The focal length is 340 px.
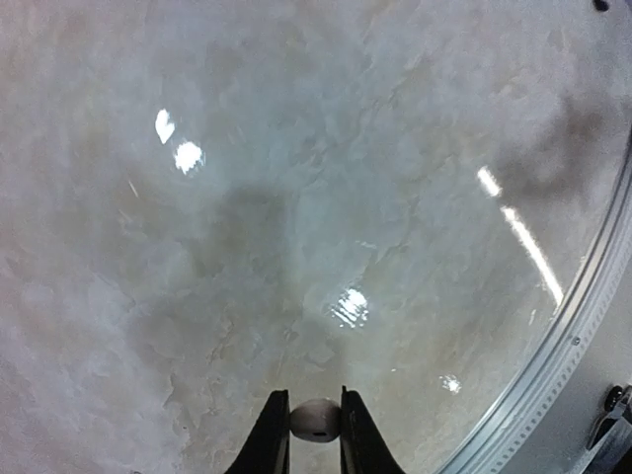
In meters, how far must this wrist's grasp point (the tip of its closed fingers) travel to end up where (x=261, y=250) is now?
0.111

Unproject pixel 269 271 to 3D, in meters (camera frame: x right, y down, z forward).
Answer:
(-0.026, 0.023, 0.194)

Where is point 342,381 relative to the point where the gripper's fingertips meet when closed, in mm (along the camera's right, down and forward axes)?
(19, 51, 125)

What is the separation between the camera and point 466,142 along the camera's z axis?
22.2 cm

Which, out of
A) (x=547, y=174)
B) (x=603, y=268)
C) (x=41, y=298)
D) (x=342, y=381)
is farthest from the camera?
(x=603, y=268)

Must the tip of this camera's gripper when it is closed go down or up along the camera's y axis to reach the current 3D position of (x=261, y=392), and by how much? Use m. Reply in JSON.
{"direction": "down", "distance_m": 0.052}

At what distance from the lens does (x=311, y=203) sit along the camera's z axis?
196 mm

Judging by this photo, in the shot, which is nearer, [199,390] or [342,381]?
[199,390]

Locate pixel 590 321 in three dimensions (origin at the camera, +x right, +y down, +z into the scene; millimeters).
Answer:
(345, 111, 311)

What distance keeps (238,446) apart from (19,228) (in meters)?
0.205

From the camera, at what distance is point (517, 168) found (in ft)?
0.787

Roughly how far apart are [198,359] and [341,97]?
182 mm

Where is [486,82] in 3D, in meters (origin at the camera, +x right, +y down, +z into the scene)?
(0.135, -0.117, 0.222)

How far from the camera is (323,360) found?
21.1 centimetres

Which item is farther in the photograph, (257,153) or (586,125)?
(586,125)

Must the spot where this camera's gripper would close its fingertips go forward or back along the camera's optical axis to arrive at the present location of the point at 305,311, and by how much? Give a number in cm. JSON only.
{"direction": "forward", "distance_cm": 11.1}

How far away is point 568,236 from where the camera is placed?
273 mm

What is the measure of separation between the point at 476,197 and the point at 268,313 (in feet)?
0.555

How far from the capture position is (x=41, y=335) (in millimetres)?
157

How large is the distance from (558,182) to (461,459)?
0.974 ft

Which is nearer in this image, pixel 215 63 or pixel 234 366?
pixel 215 63

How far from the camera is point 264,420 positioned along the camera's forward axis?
0.075 m

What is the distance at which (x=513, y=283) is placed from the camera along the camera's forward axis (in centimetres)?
25.4

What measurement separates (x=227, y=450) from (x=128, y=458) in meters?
0.076

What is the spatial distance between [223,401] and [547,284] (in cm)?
30.2

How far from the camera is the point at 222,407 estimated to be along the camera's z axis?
19.6 centimetres

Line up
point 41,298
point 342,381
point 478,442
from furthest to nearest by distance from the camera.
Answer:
point 478,442 > point 342,381 > point 41,298
